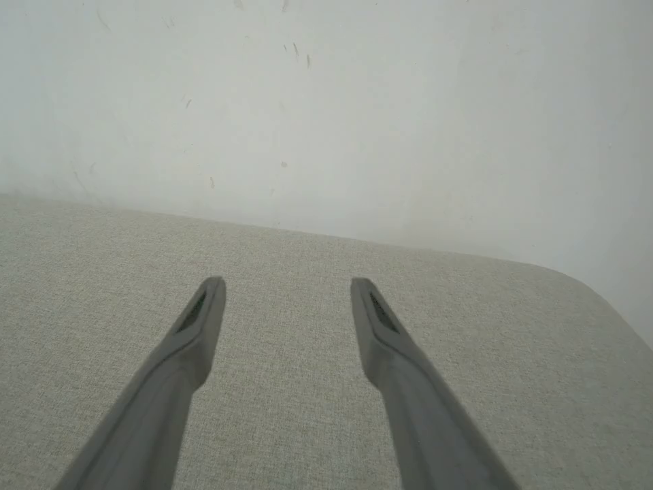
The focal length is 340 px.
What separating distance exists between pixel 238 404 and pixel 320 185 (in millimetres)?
406

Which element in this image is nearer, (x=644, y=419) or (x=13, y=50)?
(x=644, y=419)

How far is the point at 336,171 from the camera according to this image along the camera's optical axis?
0.553 m

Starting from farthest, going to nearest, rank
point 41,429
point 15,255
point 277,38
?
point 277,38, point 15,255, point 41,429

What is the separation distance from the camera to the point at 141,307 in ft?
0.917

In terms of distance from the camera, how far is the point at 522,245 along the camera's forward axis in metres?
0.617

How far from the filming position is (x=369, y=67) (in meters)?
0.462

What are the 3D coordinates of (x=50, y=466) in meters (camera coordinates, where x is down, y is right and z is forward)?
(0.130, -0.161, 0.173)

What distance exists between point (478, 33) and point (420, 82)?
85mm

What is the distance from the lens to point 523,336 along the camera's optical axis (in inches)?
13.41

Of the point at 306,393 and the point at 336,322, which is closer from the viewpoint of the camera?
the point at 306,393

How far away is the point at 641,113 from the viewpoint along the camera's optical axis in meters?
0.481

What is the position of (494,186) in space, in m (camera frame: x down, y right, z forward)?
(-0.091, 0.263, 0.556)

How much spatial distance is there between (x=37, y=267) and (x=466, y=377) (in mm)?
413

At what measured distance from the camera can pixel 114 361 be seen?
0.761 ft

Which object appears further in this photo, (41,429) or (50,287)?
(50,287)

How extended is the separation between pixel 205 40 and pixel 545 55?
1.473ft

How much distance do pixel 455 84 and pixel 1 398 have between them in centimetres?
57.6

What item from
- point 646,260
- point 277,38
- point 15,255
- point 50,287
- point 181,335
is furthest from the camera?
point 646,260

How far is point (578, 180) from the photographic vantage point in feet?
1.781

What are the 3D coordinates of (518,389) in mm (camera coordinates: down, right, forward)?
(116, 153, 283)

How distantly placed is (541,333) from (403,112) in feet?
1.080

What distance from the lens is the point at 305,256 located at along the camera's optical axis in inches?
15.68
